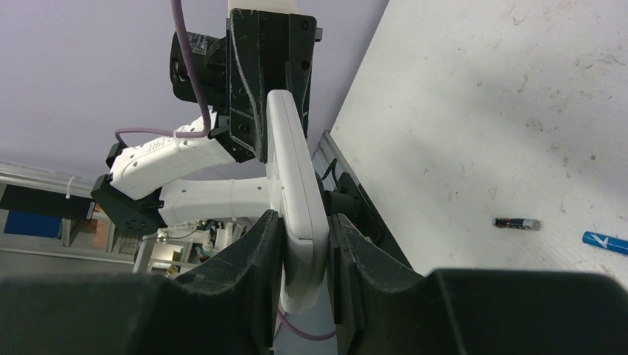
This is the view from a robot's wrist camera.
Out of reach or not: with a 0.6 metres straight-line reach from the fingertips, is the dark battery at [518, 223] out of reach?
Nope
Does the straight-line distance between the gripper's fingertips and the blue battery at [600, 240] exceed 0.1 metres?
Yep
